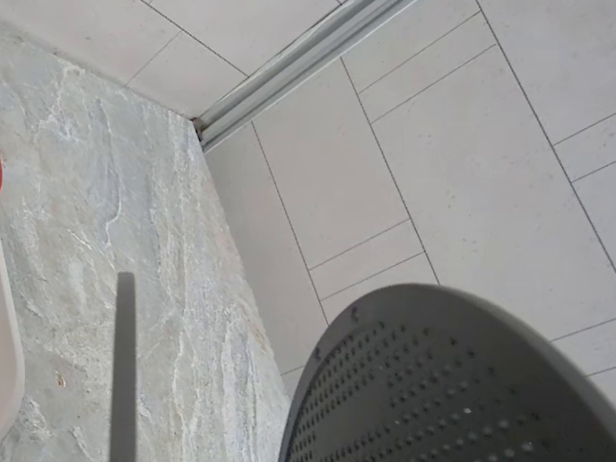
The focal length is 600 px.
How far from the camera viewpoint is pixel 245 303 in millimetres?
676

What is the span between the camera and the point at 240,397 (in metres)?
0.58

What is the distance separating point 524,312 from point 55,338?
47.2cm

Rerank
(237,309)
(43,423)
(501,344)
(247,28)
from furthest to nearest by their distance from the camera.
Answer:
(247,28) → (237,309) → (43,423) → (501,344)

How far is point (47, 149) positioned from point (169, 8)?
22.0 centimetres

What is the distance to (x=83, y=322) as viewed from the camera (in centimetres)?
42.1

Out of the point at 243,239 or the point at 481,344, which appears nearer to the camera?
the point at 481,344

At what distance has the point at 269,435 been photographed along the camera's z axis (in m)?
0.60

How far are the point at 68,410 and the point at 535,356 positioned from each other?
334 millimetres

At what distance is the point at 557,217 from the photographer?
0.69 meters

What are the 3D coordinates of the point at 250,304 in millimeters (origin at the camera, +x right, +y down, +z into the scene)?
(-67, 79, 688)

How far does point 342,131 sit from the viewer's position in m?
0.77

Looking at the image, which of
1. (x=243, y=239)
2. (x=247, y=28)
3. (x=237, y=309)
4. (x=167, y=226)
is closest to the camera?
(x=167, y=226)

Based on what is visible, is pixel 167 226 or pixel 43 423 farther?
pixel 167 226

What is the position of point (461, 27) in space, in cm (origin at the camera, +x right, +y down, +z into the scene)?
(13.8, -18.8, 74.1)

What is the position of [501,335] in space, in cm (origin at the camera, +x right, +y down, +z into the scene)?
(3.0, 1.7, 11.5)

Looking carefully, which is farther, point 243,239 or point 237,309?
point 243,239

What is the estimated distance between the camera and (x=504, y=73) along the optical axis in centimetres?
72.1

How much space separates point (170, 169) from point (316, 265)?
8.34 inches

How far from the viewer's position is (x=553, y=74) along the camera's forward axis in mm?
706

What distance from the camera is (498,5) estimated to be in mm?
733

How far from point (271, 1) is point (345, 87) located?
0.437ft

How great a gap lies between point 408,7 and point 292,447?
0.65 metres
